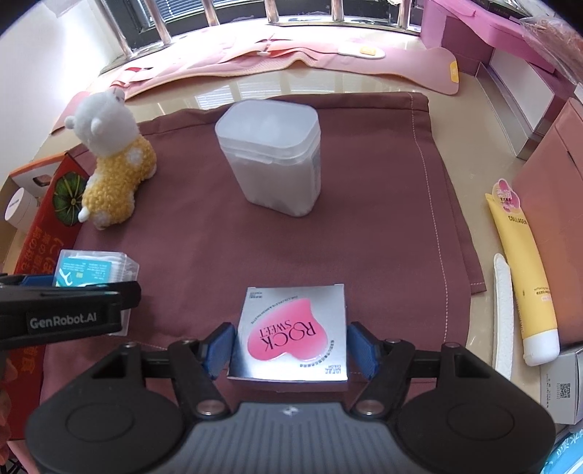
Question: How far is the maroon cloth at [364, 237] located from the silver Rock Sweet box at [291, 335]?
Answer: 4.1 inches

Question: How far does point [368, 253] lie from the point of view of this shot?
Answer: 7.7 inches

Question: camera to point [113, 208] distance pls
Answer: 8.3 inches

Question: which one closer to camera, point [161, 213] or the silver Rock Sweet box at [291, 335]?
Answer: the silver Rock Sweet box at [291, 335]

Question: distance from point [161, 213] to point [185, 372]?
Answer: 7.9 inches

